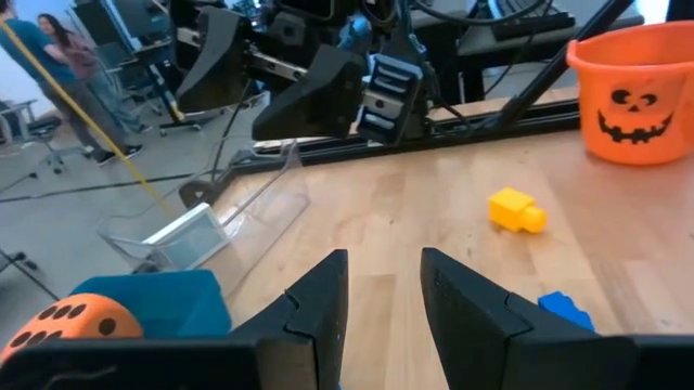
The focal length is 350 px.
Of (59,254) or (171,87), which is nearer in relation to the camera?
(59,254)

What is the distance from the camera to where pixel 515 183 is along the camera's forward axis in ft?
1.519

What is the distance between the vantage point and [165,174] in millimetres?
3203

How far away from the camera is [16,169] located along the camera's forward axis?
13.019 feet

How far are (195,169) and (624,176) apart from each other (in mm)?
3234

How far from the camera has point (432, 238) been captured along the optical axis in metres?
0.416

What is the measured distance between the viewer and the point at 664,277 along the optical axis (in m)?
0.302

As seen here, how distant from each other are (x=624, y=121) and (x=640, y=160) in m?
0.059

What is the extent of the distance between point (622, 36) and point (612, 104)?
0.130 meters

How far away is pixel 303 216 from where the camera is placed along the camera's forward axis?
1.742 ft

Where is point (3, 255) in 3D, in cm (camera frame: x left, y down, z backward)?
(255.7, 41.9, -257.2)

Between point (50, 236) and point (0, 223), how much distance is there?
3.006 ft

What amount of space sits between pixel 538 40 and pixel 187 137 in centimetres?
405.7

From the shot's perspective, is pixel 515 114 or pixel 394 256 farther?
pixel 515 114

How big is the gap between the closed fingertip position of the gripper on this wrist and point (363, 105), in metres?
0.154

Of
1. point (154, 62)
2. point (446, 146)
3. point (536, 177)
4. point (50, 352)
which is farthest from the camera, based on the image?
point (154, 62)

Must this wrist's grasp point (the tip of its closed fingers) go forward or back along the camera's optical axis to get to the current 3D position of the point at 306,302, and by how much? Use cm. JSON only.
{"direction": "back", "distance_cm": 3.9}

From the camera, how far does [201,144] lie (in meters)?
3.679

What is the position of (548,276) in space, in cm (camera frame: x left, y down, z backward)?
(-18.9, 7.5, -33.3)

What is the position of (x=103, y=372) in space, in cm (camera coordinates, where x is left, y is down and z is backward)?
(2.5, 1.8, -3.6)

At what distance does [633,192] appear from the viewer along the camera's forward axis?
39.7 centimetres

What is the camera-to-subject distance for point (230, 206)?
23.95 inches

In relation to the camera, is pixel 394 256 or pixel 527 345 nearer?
pixel 527 345

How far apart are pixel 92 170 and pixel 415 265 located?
15.356ft

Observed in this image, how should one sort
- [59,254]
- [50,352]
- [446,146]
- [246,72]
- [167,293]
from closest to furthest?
[50,352]
[246,72]
[167,293]
[446,146]
[59,254]

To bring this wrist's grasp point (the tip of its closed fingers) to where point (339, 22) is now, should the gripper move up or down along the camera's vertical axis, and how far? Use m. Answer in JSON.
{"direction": "up", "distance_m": 0.140}

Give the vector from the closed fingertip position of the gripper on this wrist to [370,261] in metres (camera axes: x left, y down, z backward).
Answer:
(-0.014, 0.055, -0.301)
